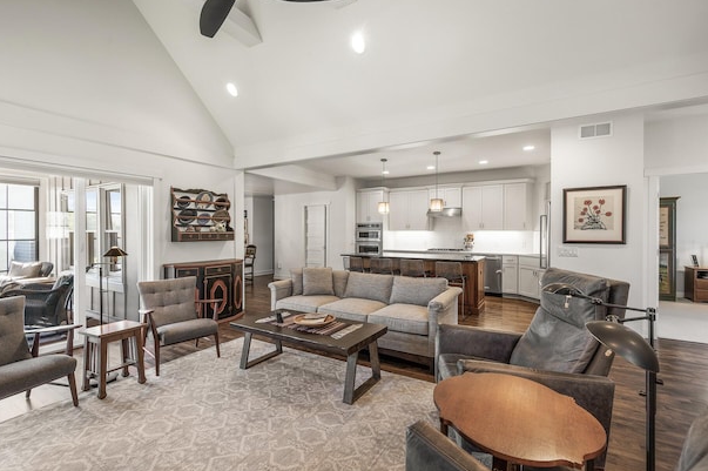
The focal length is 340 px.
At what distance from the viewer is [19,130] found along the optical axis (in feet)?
11.4

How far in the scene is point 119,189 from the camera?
4.91m

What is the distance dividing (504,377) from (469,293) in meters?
3.94

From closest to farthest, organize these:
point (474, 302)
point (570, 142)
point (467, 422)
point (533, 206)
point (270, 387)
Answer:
1. point (467, 422)
2. point (270, 387)
3. point (570, 142)
4. point (474, 302)
5. point (533, 206)

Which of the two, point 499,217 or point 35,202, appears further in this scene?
point 499,217

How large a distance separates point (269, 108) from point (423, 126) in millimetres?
2231

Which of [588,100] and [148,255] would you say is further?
[148,255]

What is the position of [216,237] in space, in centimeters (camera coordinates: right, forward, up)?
(-216, 534, -4)

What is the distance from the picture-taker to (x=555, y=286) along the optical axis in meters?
1.79

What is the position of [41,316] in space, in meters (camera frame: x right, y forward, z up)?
(-3.52, 3.86, -0.91)

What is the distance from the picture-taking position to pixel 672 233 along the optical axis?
660 centimetres

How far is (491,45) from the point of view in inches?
123

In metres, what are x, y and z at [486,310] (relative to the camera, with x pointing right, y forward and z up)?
(2.34, 5.85, -1.32)

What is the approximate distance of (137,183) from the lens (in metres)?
4.60

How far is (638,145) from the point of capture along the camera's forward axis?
3781mm

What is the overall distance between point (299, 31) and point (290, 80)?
0.72 metres

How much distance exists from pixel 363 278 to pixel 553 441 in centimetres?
333

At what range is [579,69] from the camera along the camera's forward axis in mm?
3069

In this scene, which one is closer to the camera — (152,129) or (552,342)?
(552,342)

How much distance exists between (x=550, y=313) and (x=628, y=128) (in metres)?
2.89

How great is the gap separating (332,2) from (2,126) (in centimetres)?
345

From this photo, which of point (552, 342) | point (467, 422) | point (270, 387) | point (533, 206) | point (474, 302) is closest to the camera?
point (467, 422)

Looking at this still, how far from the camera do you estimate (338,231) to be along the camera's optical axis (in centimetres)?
866
